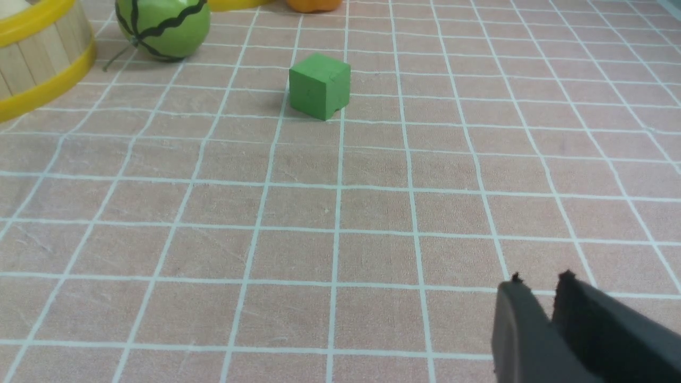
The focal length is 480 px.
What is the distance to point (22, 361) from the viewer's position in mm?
231

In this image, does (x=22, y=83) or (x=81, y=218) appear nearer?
(x=81, y=218)

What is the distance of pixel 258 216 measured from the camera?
304mm

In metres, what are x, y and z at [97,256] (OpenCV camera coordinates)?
(-0.140, 0.037, 0.279)

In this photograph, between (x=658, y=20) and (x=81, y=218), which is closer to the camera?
(x=81, y=218)

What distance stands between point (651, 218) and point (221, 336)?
0.892 feet

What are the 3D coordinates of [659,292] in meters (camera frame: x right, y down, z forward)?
(0.177, 0.056, 0.267)

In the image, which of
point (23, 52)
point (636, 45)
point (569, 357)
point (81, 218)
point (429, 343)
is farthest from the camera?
point (636, 45)

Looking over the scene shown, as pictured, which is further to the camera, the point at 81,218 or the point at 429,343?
the point at 81,218

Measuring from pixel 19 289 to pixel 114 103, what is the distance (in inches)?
7.13

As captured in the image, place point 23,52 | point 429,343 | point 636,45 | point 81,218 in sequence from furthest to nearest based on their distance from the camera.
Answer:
point 636,45 > point 23,52 > point 81,218 > point 429,343

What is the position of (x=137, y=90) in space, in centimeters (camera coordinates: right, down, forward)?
(-17.0, -8.4, 40.7)

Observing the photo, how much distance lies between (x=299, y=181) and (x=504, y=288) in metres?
0.23

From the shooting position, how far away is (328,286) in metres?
0.27

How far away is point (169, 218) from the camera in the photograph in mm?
301

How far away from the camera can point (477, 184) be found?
329mm

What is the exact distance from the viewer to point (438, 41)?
0.48 metres

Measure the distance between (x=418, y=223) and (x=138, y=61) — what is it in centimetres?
30.5

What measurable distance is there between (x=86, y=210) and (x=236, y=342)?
0.14m

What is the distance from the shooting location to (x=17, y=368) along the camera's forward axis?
0.749 ft

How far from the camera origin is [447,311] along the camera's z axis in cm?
25.5

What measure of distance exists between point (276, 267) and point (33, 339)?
0.12 m

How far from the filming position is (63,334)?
24.2 cm
